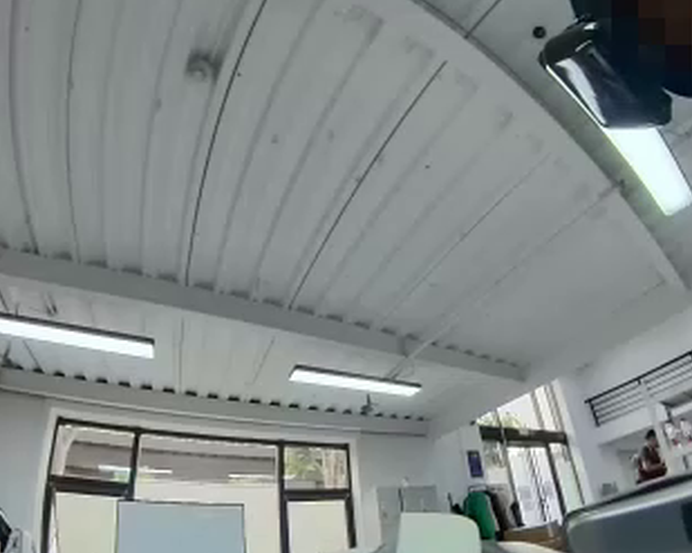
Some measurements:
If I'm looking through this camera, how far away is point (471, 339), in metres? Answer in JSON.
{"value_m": 3.027}
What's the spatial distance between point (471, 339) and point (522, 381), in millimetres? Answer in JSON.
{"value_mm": 1071}
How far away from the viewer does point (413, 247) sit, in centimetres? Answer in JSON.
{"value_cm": 221.0}
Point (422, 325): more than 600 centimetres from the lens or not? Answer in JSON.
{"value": false}
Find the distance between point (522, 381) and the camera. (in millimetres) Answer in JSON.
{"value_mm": 3376}
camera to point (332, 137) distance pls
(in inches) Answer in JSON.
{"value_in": 66.9}
